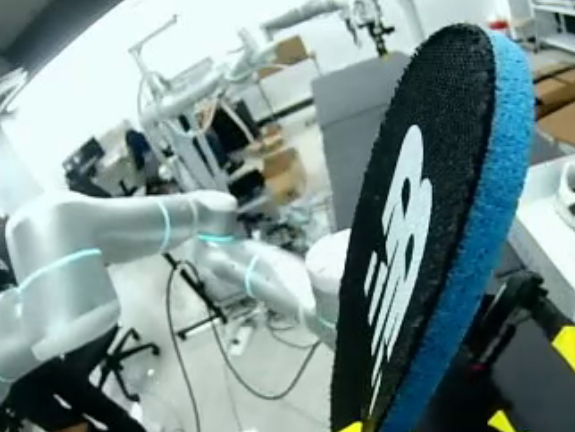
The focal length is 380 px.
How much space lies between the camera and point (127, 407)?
2034 mm

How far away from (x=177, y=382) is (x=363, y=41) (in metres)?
4.001

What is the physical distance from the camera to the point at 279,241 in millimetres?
2347

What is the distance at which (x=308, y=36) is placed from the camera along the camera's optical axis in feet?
13.720

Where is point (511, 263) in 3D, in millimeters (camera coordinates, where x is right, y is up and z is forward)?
(448, -83, 663)

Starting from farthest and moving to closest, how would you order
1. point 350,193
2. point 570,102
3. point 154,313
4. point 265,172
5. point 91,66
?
point 91,66
point 265,172
point 154,313
point 570,102
point 350,193

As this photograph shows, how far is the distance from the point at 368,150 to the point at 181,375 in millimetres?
1624

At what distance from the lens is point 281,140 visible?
13.775 feet

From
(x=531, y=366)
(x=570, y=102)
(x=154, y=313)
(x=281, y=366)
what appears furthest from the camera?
(x=154, y=313)

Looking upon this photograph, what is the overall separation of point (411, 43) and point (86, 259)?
4187 mm

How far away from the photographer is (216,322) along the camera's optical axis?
88.39 inches

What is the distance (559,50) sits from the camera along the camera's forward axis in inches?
141.45

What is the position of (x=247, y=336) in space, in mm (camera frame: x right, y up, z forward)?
(-235, -644, 2000)

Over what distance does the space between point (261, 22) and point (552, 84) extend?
1940mm

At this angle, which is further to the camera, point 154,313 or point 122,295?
point 122,295

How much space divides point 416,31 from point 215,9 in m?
2.273

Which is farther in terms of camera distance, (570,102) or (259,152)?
(259,152)

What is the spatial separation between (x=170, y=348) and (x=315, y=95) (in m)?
1.833

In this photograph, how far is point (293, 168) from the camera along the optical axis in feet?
9.558

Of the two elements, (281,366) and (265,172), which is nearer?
(281,366)

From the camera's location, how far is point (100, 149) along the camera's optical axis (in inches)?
200.23

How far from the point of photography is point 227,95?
14.723ft

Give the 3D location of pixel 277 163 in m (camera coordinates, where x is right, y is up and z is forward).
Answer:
(-0.089, 0.428, 3.073)
